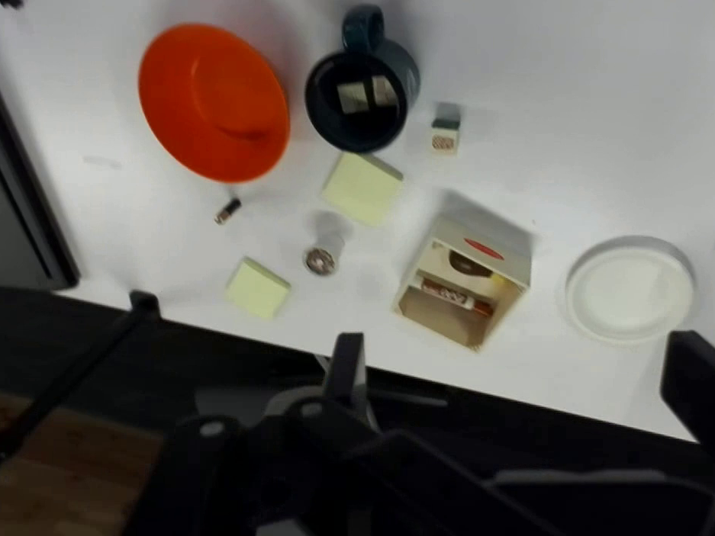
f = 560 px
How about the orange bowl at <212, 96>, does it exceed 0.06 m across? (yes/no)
Yes
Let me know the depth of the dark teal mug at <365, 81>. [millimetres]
569 mm
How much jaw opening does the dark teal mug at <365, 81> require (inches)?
3.5 in
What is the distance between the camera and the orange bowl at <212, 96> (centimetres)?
64.6 cm
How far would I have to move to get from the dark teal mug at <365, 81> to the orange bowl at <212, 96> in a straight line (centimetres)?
19.8 cm
